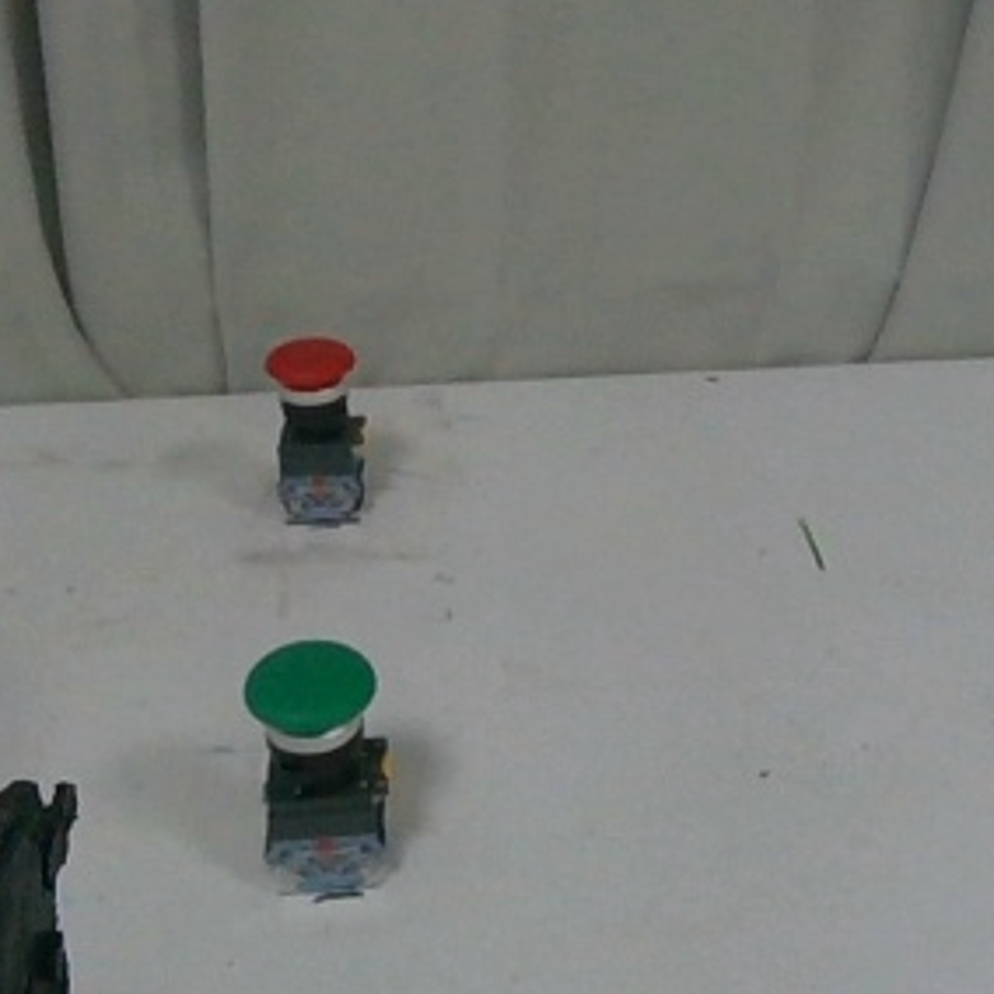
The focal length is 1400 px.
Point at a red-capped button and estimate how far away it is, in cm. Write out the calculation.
Location: (313, 362)
Opposite edges: (267, 365), (355, 365)
Apparent span = 355 - 267 = 88 px
Physical span ≈ 3.7 cm
Distance = focal length · physical span / apparent span = 1400 · 3.7 / 88 = 58.9 cm
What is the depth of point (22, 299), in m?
0.674
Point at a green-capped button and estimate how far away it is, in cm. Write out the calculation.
Location: (306, 687)
Opposite edges: (246, 689), (372, 689)
Apparent span = 372 - 246 = 126 px
Physical span ≈ 3.7 cm
Distance = focal length · physical span / apparent span = 1400 · 3.7 / 126 = 41.1 cm
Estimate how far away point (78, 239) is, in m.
0.654
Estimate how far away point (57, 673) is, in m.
0.534
